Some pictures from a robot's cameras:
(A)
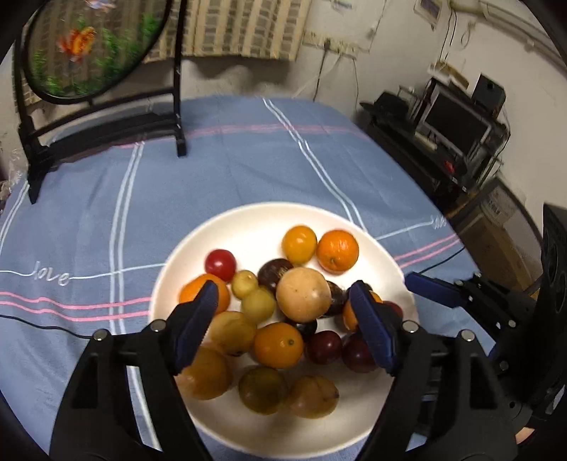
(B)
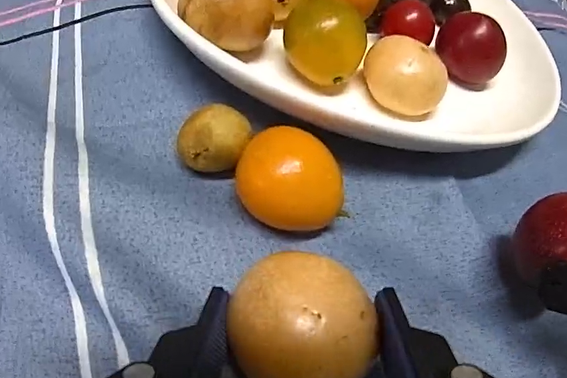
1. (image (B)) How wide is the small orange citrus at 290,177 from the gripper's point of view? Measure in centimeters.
Approximately 3.8cm
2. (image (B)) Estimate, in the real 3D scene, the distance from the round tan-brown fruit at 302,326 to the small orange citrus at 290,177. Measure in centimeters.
Approximately 4.9cm
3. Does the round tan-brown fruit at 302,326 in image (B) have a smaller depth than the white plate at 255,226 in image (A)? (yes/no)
Yes
